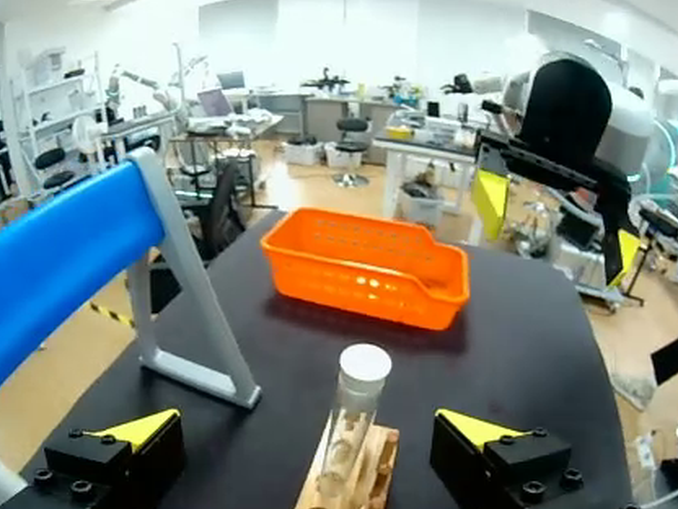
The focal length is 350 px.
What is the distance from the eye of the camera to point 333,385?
38.1cm

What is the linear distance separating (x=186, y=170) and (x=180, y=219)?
2564mm

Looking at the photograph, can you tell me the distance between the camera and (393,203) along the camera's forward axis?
186.9cm

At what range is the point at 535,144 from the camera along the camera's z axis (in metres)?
0.23

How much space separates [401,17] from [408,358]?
205.48 inches

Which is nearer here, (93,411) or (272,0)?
(93,411)

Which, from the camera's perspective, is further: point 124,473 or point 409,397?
point 409,397

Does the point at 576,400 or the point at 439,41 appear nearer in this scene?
the point at 576,400

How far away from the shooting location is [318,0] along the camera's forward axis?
4.28m

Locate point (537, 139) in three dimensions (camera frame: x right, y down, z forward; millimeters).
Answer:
(158, -94, 232)

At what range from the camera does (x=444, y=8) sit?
3.87 meters

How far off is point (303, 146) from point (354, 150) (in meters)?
0.74

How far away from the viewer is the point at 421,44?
13.938 feet

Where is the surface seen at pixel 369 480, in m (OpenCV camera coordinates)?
(0.029, 0.180, 0.236)

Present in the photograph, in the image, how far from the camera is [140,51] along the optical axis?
414.0cm

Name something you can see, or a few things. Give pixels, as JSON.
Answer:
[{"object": "orange basket", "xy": [369, 265]}, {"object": "tube", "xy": [349, 407]}]

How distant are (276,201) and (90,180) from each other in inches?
106.21

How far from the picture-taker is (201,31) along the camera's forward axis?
4917mm
